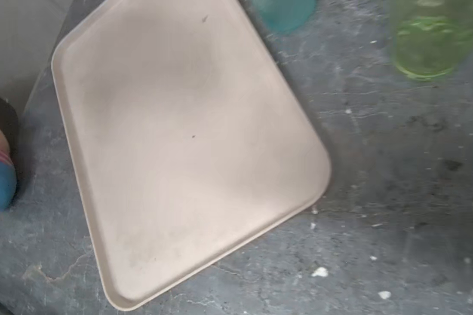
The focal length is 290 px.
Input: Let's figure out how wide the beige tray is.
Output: About 28.4 cm, judging by the image.
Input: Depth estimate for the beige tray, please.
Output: Estimated at 32.1 cm.
